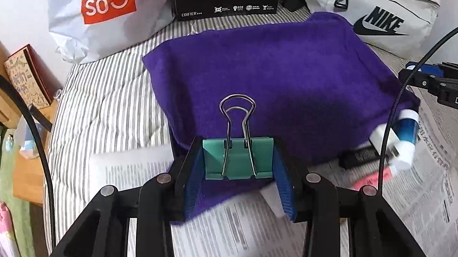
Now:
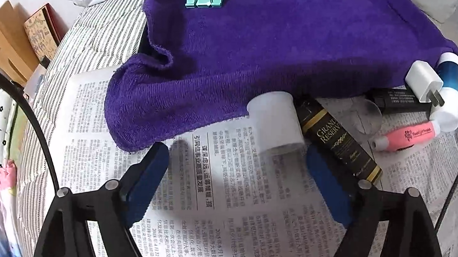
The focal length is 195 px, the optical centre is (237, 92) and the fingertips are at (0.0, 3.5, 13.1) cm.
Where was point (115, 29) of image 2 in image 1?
[120, 102]
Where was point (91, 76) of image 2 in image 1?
[115, 159]
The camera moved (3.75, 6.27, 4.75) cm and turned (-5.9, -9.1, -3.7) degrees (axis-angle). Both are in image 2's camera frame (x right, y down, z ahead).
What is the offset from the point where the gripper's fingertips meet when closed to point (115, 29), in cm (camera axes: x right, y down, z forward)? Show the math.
In image 1: (120, 102)
Lens distortion: too large to triangulate
Estimated depth: about 20.6 cm
Right of the camera: about -15.8 cm
Down from the camera: about -8.1 cm
Offset = (right, down, depth) - fingertips = (-15.8, -8.1, 20.6) - (0.0, 3.5, 13.1) = (-15.8, -11.6, 7.5) cm
Between the fingers? no
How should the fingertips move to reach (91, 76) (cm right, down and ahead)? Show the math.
In image 1: (115, 159)
Lens distortion: too large to triangulate
Estimated depth: about 15.9 cm
Right of the camera: about -15.1 cm
Down from the camera: about -1.6 cm
Offset = (right, down, depth) - fingertips = (-15.1, -1.6, 15.9) - (0.0, 3.5, 13.1) = (-15.1, -5.1, 2.8) cm
Between the fingers? no
